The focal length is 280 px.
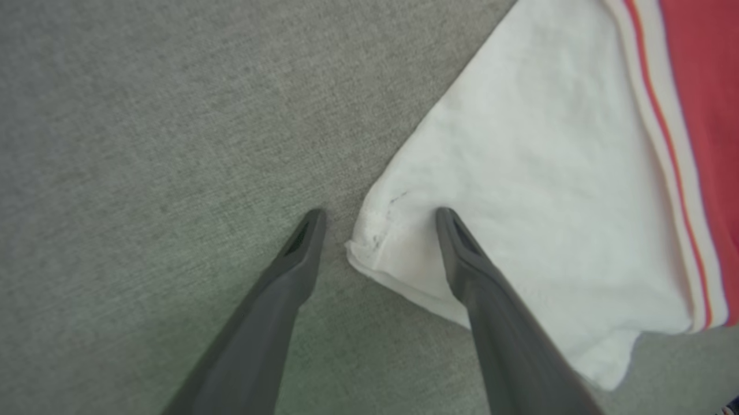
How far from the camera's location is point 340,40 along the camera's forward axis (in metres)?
0.09

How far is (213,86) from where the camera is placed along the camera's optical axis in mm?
85

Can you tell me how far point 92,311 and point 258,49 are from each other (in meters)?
0.10

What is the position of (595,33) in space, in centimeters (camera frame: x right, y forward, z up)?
(8.1, 9.7, 5.9)

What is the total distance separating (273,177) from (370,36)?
5.5 centimetres

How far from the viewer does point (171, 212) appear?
0.284 feet

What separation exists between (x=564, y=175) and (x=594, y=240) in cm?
3.0

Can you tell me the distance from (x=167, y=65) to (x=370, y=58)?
6.2 cm

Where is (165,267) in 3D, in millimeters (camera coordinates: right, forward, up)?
(-65, 88, -22)

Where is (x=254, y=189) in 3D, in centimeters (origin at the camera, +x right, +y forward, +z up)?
(-3.6, 8.9, 0.3)

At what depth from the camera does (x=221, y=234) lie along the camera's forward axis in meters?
0.09

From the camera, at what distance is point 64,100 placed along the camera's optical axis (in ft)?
0.27

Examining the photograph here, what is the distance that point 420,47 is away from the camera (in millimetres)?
91

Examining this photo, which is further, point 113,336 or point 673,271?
point 673,271

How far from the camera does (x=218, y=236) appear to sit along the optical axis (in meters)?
0.09

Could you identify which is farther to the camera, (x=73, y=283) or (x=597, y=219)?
(x=597, y=219)

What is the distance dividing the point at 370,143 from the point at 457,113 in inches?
1.18

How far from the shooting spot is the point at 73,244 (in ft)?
0.28

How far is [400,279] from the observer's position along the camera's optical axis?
96mm

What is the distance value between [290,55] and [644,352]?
7.47 inches

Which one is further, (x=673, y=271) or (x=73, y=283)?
(x=673, y=271)
